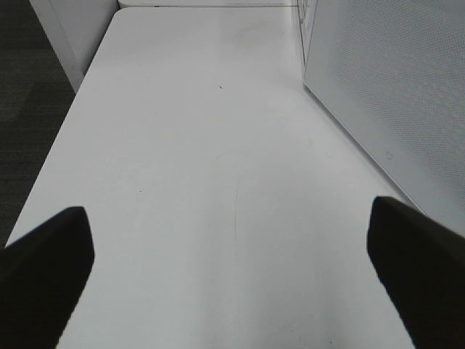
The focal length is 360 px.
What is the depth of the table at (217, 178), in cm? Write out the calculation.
Physical size ≈ 42.3 cm
Edges: (38, 178), (382, 178)
Apparent size = 382 - 38 = 344 px
Depth = focal length * physical size / apparent size = 360 * 42.3 / 344 = 44.3 cm
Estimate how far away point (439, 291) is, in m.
0.087
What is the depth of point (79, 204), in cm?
42.6
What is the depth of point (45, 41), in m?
1.928
